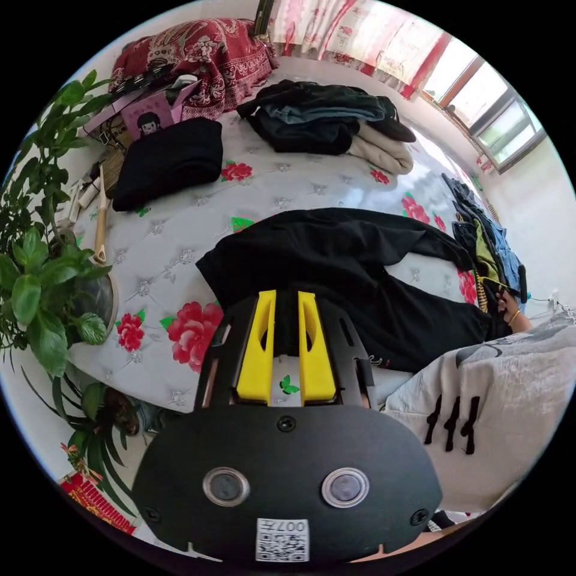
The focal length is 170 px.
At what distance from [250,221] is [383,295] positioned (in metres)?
0.291

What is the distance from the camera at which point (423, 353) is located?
29.0cm

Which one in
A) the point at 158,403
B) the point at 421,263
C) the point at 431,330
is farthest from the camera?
the point at 421,263

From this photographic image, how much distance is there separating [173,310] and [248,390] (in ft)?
0.834

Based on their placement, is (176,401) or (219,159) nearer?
(176,401)

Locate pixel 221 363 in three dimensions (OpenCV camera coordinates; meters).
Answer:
(-0.032, 0.033, 0.070)

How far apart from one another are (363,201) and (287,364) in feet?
1.328

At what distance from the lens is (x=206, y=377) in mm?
64

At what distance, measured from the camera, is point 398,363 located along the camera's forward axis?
27.8 cm

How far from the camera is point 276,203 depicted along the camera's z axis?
0.312 metres

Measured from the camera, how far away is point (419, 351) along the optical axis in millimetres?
290

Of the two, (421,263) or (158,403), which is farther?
(421,263)

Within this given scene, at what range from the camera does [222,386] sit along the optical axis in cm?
6.1

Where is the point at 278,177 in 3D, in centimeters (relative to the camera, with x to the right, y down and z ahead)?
(-2.5, -26.0, 33.0)

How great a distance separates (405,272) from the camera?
0.343 m

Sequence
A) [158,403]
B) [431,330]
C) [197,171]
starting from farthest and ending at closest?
[431,330] > [197,171] > [158,403]

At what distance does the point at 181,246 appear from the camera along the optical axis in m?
0.263

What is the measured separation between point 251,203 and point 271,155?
17.5cm

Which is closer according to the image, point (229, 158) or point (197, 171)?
point (197, 171)

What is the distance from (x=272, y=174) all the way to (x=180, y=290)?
0.311 m

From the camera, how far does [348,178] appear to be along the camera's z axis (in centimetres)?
37.3

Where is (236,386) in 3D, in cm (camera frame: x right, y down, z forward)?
(-2.2, 3.9, 6.3)

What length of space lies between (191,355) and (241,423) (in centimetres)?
23.9
